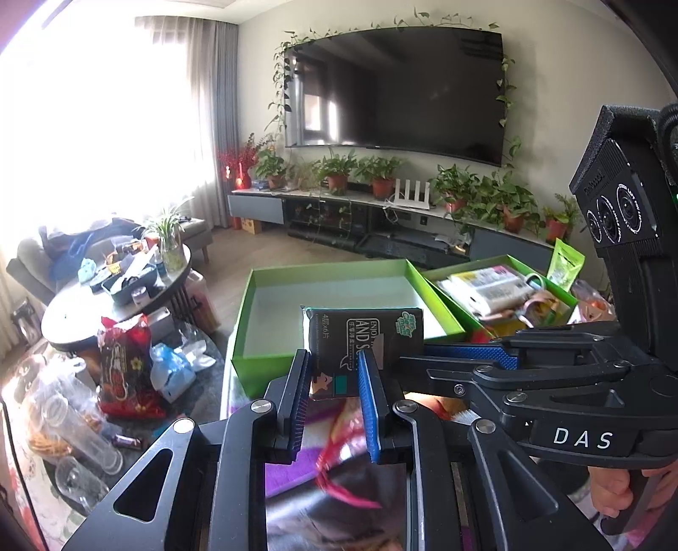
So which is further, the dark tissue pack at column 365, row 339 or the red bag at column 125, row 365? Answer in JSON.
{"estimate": "red bag"}
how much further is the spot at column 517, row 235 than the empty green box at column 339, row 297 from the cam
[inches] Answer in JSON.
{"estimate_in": 27.3}
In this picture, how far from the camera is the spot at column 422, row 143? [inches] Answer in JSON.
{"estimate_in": 53.4}
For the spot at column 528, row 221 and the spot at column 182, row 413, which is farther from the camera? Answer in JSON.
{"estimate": "spot at column 528, row 221"}
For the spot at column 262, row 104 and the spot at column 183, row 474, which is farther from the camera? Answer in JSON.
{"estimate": "spot at column 262, row 104"}
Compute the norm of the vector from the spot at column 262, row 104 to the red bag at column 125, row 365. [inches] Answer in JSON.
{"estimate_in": 87.4}
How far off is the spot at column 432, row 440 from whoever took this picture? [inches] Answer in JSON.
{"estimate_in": 2.4}
